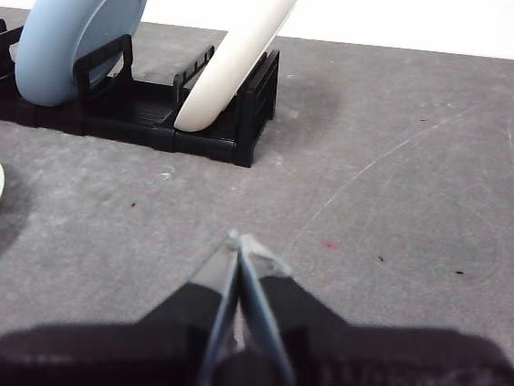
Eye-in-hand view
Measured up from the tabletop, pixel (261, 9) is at 14.5 cm.
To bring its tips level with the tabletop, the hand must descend 12.0 cm.
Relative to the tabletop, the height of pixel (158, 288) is 0.0 cm.
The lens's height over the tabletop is 21.5 cm.
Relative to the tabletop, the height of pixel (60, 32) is 11.2 cm.
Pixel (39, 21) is 12.4 cm above the tabletop.
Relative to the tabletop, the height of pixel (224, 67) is 10.7 cm.
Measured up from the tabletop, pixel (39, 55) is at 9.5 cm.
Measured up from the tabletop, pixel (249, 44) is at 12.3 cm.
